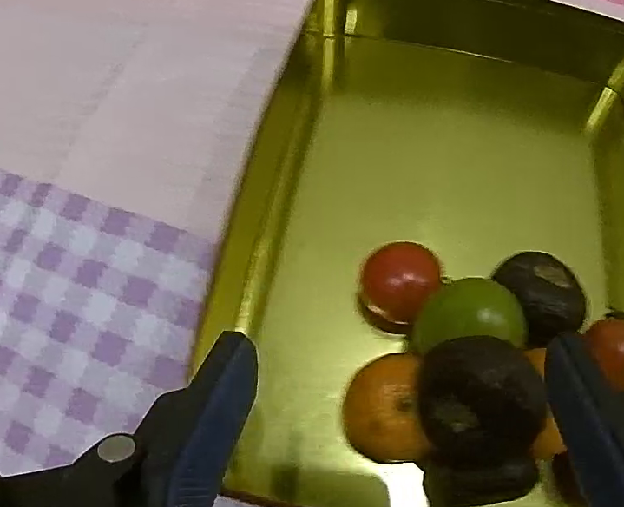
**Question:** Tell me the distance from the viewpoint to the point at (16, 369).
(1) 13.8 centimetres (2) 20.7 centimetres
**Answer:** 2

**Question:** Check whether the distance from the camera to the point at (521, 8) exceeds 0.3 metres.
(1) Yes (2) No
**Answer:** 2

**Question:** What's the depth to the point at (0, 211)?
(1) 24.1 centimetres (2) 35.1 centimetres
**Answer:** 1

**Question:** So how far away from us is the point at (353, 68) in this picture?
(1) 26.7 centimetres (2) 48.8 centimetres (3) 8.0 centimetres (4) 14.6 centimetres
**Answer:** 1

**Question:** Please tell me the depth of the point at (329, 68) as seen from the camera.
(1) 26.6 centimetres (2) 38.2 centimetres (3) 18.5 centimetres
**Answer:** 1

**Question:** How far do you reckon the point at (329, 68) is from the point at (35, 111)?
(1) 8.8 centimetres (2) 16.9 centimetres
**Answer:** 2

